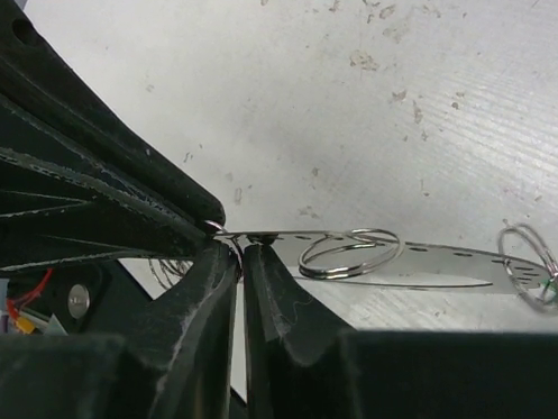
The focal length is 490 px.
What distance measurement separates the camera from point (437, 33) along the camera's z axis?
0.915 feet

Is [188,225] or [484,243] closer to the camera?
[188,225]

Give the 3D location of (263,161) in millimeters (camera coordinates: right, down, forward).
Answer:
(-11, -34, 337)

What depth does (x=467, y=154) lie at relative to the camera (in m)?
0.262

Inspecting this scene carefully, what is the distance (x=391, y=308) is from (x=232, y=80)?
19.9cm

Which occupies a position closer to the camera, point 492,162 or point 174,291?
point 174,291

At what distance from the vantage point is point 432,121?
27.5cm

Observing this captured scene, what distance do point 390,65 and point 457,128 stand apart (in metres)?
0.058

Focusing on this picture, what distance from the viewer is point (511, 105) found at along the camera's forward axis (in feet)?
0.830

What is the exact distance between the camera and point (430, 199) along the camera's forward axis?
271mm

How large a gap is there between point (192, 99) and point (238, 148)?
6.7cm

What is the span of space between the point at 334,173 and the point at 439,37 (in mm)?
98

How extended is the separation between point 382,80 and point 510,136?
8.0 centimetres

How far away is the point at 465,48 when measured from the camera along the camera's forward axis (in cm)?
26.9

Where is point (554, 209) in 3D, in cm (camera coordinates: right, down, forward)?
(13.0, 0.0, 23.8)

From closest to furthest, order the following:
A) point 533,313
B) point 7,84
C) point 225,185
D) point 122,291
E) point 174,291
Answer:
point 174,291 → point 7,84 → point 533,313 → point 225,185 → point 122,291

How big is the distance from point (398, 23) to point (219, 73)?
0.461 ft

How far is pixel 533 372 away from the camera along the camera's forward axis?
3.4 centimetres

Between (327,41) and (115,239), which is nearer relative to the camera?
(115,239)

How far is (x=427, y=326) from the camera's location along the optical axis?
10.42 inches

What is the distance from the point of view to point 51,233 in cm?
15.3

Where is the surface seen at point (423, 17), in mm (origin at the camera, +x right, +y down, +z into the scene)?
(84, -112, 284)

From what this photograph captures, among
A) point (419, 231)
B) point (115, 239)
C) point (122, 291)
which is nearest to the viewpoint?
point (115, 239)
